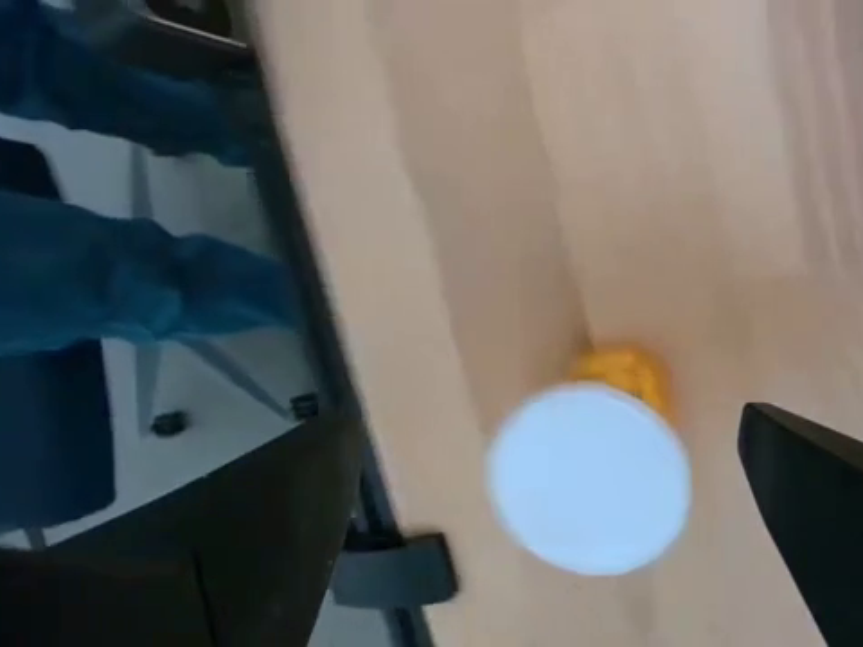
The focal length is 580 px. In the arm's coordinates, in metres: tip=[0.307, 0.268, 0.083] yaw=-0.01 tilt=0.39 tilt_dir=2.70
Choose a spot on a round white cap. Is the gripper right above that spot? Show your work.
Round white cap: pixel (590, 471)
Going straight down, the gripper lands at: (577, 389)
Offset right in the picture ≈ 0.004 m
Offset up in the picture ≈ -0.020 m
Picture right, in the arm's axes = (cos(yaw), sin(yaw)) = (cos(-0.01), sin(-0.01)) = (1.000, -0.010)
Picture up, in the arm's axes = (-sin(yaw), cos(yaw)) = (0.010, 1.000)
Move = offset right × picture right + offset up × picture up = 0.004 × (1.000, -0.010) + (-0.020) × (0.010, 1.000) = (0.004, -0.020) m
Goal = tip + move = (0.307, 0.268) + (0.004, -0.020) = (0.311, 0.248) m
Distance to move = √(0.004² + (-0.020)²) = 0.02040 m
Lined up (within 0.02 m)? 0.02040 ≥ 0.02, so no
